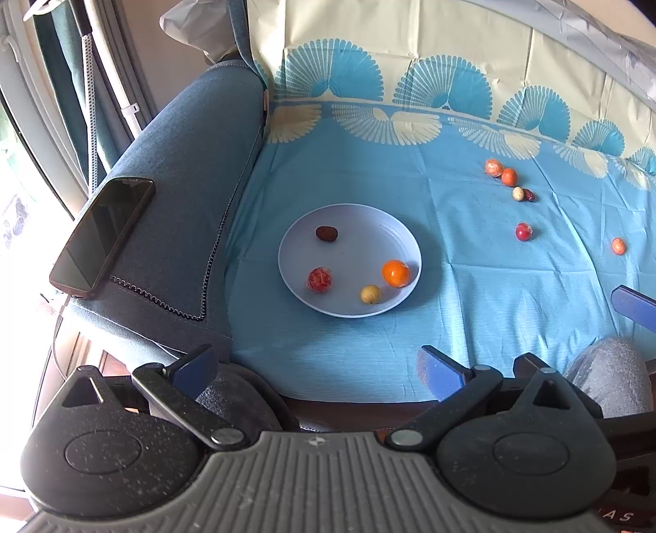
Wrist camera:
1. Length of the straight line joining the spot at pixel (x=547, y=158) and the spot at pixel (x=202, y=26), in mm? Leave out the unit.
938
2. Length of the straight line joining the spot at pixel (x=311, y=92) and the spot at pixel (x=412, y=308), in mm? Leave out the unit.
568
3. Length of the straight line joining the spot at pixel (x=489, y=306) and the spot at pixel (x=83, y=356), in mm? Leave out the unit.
1182
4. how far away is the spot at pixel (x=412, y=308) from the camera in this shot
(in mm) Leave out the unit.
394
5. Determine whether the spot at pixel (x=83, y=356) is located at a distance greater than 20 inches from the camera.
Yes.
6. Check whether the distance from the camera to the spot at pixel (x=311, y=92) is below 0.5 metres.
No.
